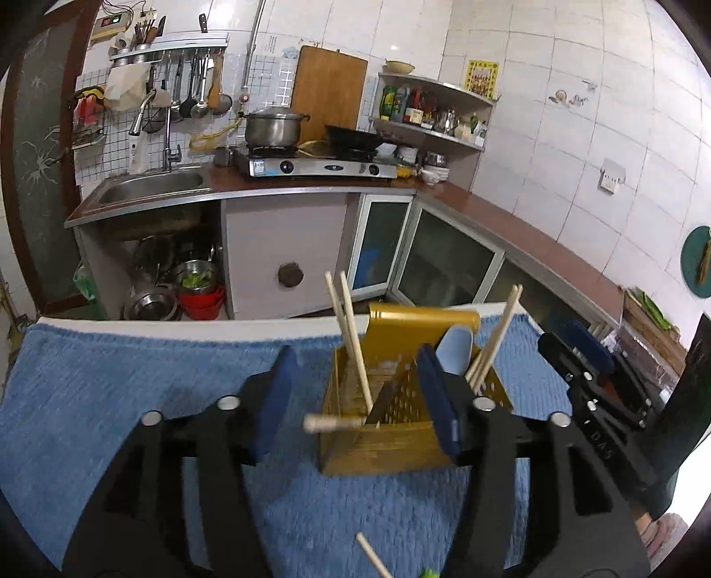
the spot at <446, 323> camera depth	23 cm
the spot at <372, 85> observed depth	140 cm
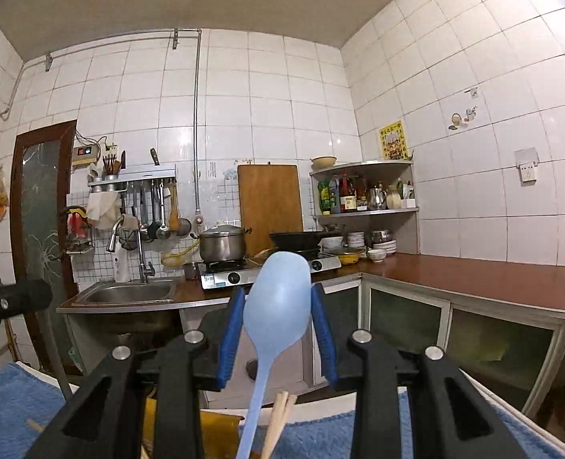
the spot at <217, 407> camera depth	102 cm
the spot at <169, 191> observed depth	140 cm
